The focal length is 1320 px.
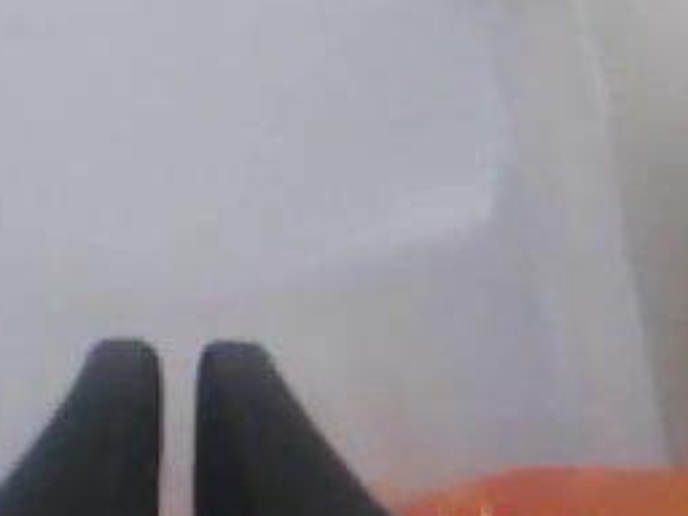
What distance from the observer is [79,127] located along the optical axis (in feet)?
0.692

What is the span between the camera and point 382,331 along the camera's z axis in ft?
0.836

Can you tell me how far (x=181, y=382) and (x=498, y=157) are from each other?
0.105m

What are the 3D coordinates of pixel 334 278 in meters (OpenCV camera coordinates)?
(-0.002, 0.004, 0.248)

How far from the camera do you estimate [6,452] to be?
0.192m

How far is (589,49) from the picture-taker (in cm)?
32.9

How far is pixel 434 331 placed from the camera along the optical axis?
0.872ft

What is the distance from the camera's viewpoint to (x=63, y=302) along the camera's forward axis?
203 mm

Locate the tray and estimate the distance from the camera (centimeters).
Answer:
(192, 124), 22.9 centimeters

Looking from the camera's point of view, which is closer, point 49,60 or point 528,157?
point 49,60

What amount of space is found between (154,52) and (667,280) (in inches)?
6.37

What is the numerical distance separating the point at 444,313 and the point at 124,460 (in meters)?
0.173

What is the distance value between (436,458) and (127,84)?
0.312ft

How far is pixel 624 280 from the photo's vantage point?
1.049 ft

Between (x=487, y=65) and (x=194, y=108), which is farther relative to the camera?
(x=487, y=65)

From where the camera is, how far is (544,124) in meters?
0.308

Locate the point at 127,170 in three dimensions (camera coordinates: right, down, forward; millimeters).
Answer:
(-36, -14, 217)

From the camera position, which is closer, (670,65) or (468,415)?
(468,415)
